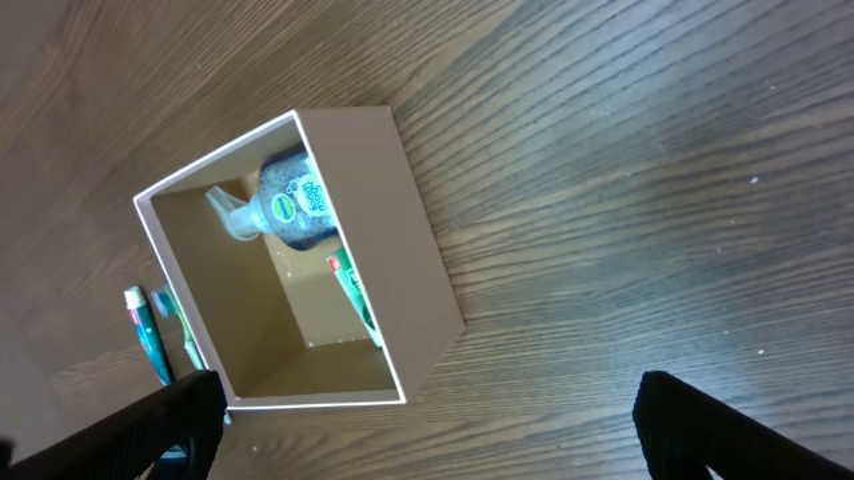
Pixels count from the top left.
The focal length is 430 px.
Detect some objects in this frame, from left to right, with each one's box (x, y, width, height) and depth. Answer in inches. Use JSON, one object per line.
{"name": "beige box", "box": [133, 107, 331, 302], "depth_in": 16.5}
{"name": "toothbrush", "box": [152, 284, 80, 140], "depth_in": 20.6}
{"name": "soap pump bottle", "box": [205, 152, 133, 99], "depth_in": 13.3}
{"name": "green toothpaste tube", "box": [327, 248, 56, 100], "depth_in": 14.0}

